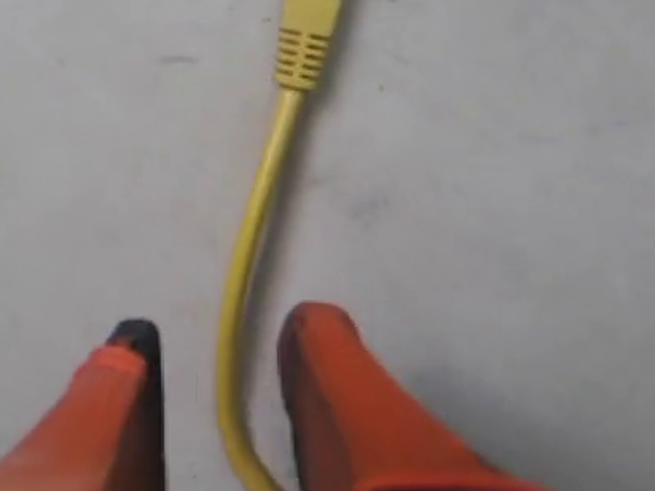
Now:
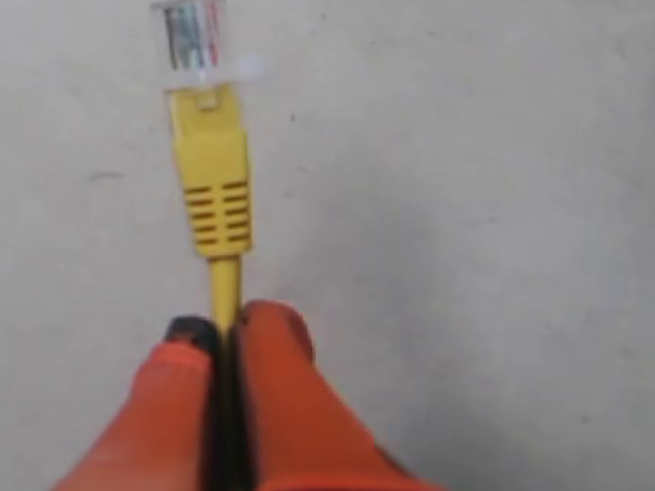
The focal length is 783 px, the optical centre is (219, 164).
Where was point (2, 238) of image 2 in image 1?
[66, 123]
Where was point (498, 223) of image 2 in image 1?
[619, 127]
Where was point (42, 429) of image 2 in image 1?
[105, 326]
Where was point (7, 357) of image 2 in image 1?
[69, 250]
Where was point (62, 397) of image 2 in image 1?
[127, 295]
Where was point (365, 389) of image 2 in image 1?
[454, 303]
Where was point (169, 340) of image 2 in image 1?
on the gripper
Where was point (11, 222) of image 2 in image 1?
[77, 106]
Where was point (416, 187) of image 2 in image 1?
[529, 83]
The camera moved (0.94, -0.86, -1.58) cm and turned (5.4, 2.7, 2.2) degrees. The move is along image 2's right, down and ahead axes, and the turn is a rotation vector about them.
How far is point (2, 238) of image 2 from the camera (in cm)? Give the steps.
Match in image 1: (66, 123)
Lens distortion: small
With the camera's turn undone = (66, 123) rotated by (-5.4, -2.7, -2.2) degrees = (27, 203)
Disparity in y = 203 − 238 = -35 px
Pixels from centre = 203 − 164 = 39 px
Depth = (focal length × move down − pixels from centre × move ahead) / disparity = (783 × (-0.86) − 39 × (-1.58)) / (-35) = (-673.38 − (-61.62)) / (-35) = -611.76 / (-35) = 17.5 cm
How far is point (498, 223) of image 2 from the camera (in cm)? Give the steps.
Match in image 1: (619, 127)
Lens distortion: small
With the camera's turn undone = (619, 127) rotated by (-5.4, -2.7, -2.2) degrees = (573, 187)
Disparity in x = 573 − 498 = 75 px
Pixels from centre = 573 − 219 = 354 px
Depth = (focal length × move right − pixels from centre × move ahead) / disparity = (783 × 0.94 − 354 × (-1.58)) / 75 = (736.02 − (-559.32)) / 75 = 1295.34 / 75 = 17.3 cm
